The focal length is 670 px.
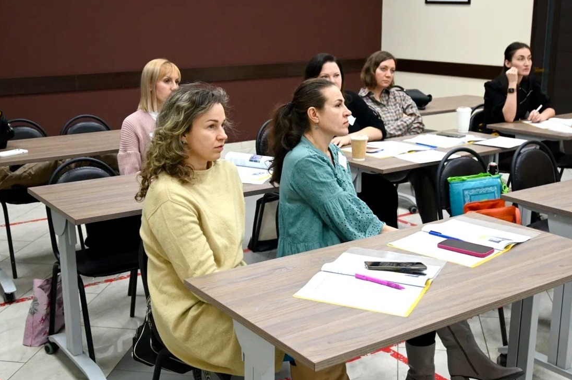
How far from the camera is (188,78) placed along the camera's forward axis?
24.1ft

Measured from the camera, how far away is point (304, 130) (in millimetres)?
2701

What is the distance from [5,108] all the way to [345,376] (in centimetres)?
521

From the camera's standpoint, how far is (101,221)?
9.86 ft

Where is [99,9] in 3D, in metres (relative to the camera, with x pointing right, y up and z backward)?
(-1.86, 1.81, -6.69)

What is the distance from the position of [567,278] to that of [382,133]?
248 cm

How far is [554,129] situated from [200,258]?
11.2ft

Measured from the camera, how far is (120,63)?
6923 millimetres

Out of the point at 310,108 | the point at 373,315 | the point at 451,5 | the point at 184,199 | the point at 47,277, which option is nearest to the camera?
the point at 373,315

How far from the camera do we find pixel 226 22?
297 inches

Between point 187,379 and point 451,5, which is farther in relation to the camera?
point 451,5

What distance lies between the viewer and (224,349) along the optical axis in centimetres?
210

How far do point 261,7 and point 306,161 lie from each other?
5.57m

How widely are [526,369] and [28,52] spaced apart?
557 cm

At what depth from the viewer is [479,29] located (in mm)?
7424

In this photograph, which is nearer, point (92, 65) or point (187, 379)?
point (187, 379)

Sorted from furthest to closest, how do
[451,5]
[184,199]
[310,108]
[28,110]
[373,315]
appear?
[451,5] → [28,110] → [310,108] → [184,199] → [373,315]

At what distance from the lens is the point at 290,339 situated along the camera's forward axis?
1625 millimetres

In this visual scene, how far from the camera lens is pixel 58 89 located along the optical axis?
6.60 m

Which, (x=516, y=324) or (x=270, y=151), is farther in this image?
(x=270, y=151)

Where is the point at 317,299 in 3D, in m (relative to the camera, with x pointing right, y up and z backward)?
(0.09, -0.30, -1.86)

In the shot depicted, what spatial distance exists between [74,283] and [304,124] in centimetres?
121

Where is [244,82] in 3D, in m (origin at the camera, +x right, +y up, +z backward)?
(-0.49, 1.26, -7.82)
